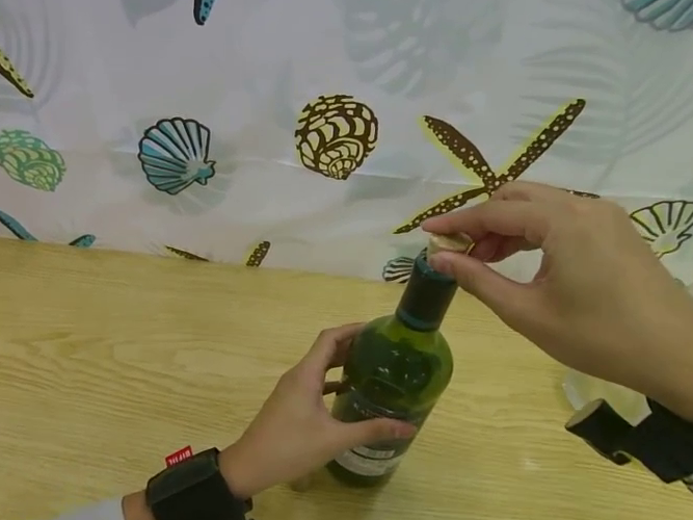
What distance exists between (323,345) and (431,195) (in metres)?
0.26

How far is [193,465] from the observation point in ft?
1.10

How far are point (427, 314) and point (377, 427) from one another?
0.10 metres

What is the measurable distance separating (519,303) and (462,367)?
0.39 meters

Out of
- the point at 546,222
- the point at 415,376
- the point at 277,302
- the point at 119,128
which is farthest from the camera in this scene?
the point at 277,302

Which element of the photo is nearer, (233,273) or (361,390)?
(361,390)

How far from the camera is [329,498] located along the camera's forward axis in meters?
0.48

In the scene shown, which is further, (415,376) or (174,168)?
(174,168)

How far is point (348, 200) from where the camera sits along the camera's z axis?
1.942 feet

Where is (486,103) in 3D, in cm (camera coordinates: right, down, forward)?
(12.6, -15.9, 50.3)

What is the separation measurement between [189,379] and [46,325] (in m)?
0.19

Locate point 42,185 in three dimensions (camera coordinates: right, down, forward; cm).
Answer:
(-36.7, -10.1, 58.7)

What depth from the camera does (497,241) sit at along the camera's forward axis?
0.30 metres

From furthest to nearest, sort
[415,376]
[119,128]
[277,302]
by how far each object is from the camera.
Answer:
[277,302] > [119,128] > [415,376]

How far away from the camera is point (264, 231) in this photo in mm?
639

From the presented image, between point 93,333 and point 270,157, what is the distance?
30.1 centimetres

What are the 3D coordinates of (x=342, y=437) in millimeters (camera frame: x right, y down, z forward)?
(-3, 134, 358)

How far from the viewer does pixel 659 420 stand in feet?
0.84

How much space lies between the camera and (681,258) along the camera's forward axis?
0.66 m

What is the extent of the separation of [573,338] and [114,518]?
29.7 centimetres

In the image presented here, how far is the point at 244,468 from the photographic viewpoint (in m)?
0.34

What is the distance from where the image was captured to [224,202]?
0.60m

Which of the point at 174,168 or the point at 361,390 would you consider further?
the point at 174,168
